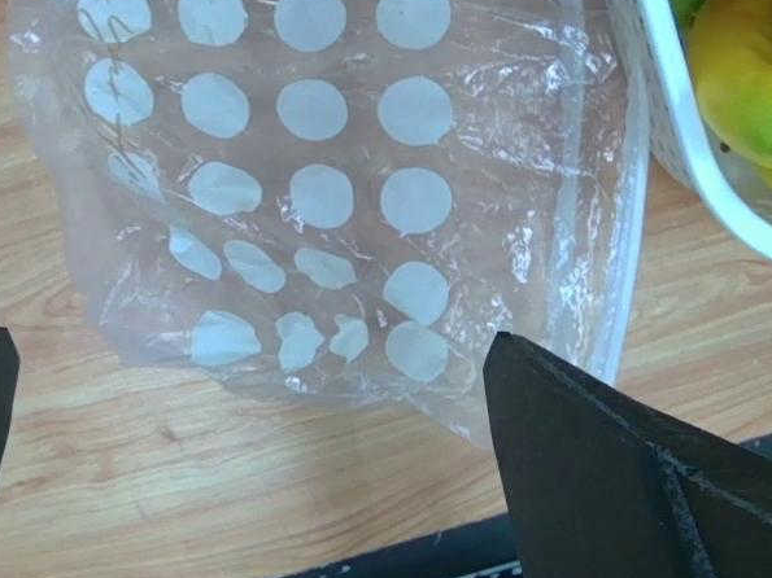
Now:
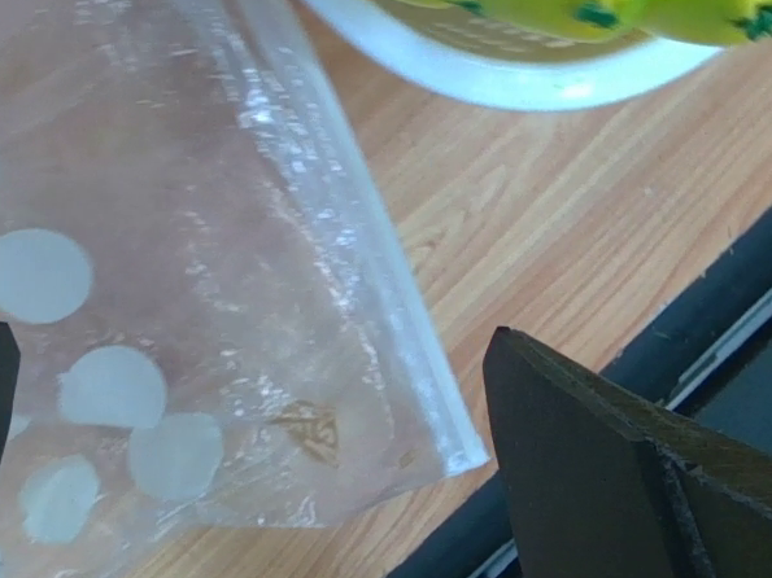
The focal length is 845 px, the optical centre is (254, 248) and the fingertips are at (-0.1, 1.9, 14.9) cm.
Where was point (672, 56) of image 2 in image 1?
out of view
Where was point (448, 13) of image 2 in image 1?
[765, 173]
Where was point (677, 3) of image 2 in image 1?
out of view
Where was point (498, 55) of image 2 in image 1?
[759, 214]
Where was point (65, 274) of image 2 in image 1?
[433, 209]
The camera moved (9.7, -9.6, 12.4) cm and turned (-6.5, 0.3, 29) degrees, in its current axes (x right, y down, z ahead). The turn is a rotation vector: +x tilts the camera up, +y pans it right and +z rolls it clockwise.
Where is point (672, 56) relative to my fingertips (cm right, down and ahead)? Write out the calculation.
Match in image 1: out of view, so can't triangulate
Depth ≈ 19.0 cm
Right of the camera = (x - centre x) * depth / focal length = (672 - 254) * 19.0 / 845 = 9.4 cm
Down from the camera = (y - centre y) * depth / focal length = (56 - 248) * 19.0 / 845 = -4.3 cm
Offset = (right, down, depth) - fingertips = (9.4, -4.3, 19.0) - (-0.1, 1.9, 14.9) = (9.5, -6.2, 4.1) cm
Between the fingers? no
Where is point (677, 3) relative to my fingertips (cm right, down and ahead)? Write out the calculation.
Match in image 1: out of view, so can't triangulate
Depth ≈ 15.1 cm
Right of the camera = (x - centre x) * depth / focal length = (677 - 254) * 15.1 / 845 = 7.6 cm
Down from the camera = (y - centre y) * depth / focal length = (3 - 248) * 15.1 / 845 = -4.4 cm
Offset = (right, down, depth) - fingertips = (7.6, -4.4, 15.1) - (-0.1, 1.9, 14.9) = (7.7, -6.3, 0.2) cm
Between the fingers? no
